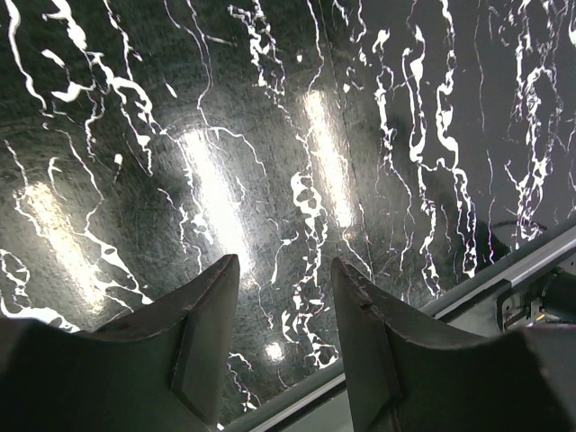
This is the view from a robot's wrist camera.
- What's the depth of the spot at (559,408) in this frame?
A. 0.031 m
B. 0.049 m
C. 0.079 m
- A
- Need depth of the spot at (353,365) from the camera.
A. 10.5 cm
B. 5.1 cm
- A
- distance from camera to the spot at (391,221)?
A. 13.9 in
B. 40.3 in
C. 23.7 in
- A
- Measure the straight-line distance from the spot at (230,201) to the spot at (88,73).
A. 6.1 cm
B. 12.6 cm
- B
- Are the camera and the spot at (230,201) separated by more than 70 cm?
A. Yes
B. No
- B
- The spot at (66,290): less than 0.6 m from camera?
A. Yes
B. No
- A
